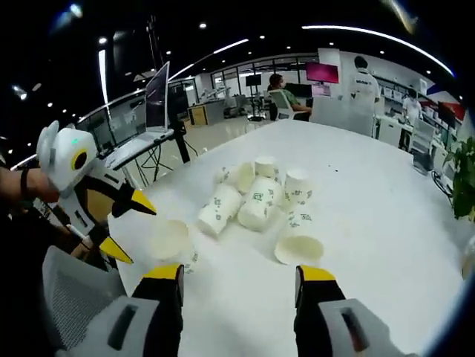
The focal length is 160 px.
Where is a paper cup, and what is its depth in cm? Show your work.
Location: (223, 206)
Edge pixels: (208, 203), (230, 218)
Size in pixels = √((230 - 208)² + (218 - 203)²) = 27 px
Actual size ≈ 4.9 cm
Depth = focal length × actual size / size in pixels = 160 × 4.9 / 27 = 29.0 cm
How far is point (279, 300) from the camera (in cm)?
17.6
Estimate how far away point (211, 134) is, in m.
3.52
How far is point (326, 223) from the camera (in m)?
0.27
